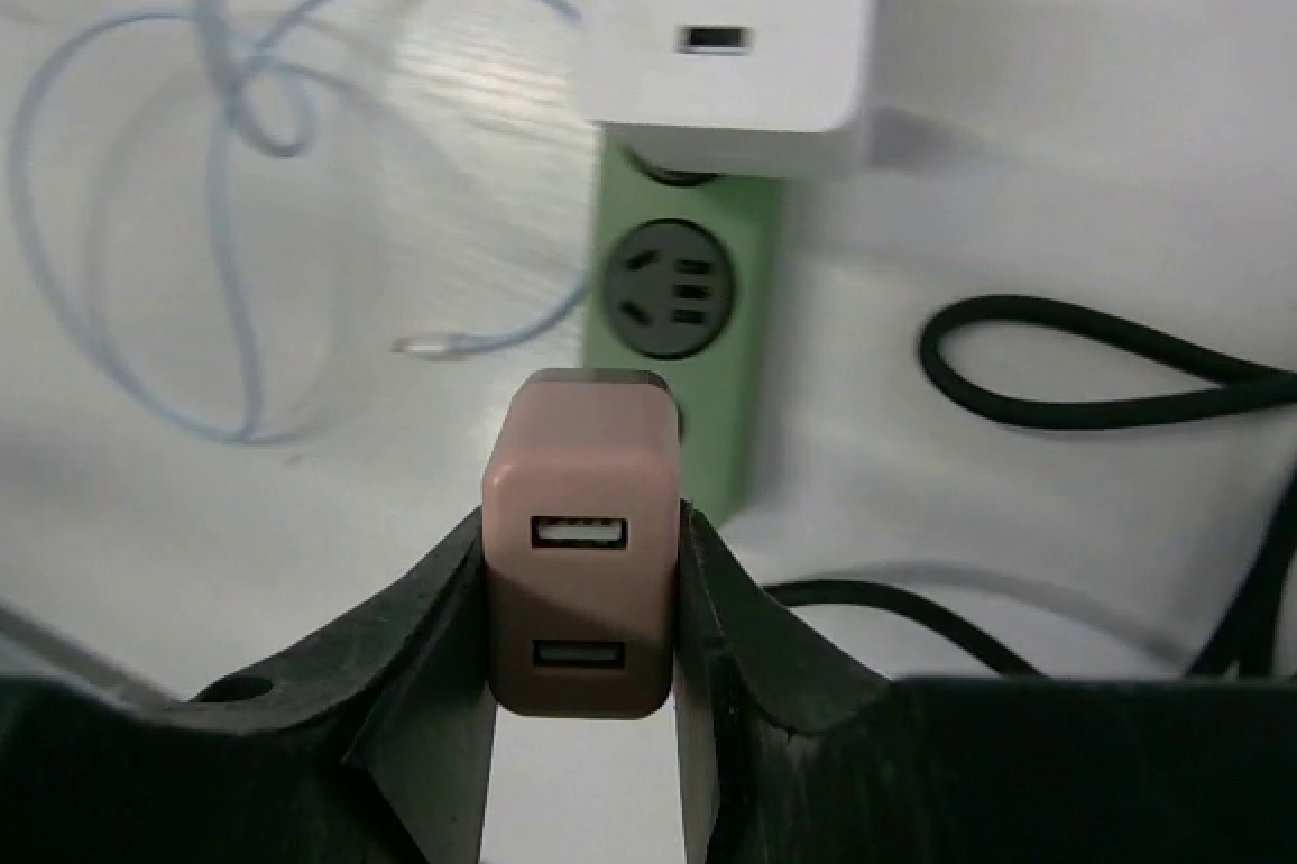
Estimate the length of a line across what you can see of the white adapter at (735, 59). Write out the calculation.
Physical size ≈ 5.3 cm
Endpoints: (581, 51), (868, 67)
Size in the image = √((868 - 581)² + (67 - 51)²) = 287 px
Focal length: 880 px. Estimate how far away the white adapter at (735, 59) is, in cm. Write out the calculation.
Depth = focal length × physical size / size in the image = 880 × 5.3 / 287 = 16.3 cm
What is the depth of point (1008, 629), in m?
0.241
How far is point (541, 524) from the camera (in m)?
0.115
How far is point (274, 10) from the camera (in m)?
0.291
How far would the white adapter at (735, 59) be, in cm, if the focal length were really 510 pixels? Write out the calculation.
Depth = focal length × physical size / size in the image = 510 × 5.3 / 287 = 9.4 cm
